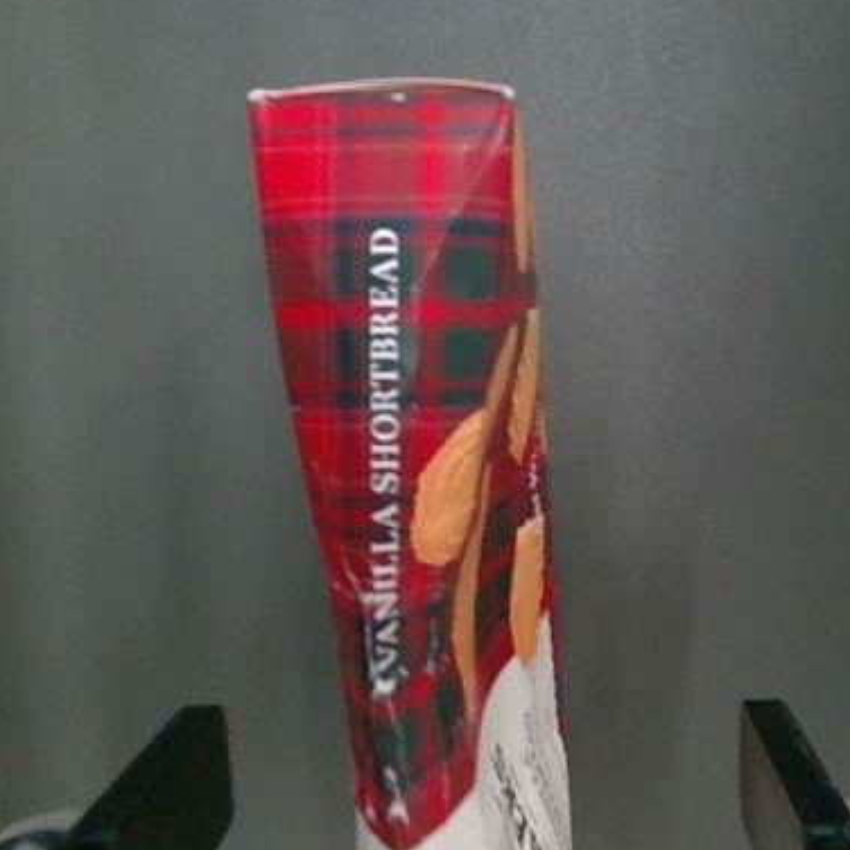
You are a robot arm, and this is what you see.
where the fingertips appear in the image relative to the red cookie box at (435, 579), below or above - below
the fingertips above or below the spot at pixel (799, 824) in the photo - above
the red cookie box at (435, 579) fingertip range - 3.4 cm
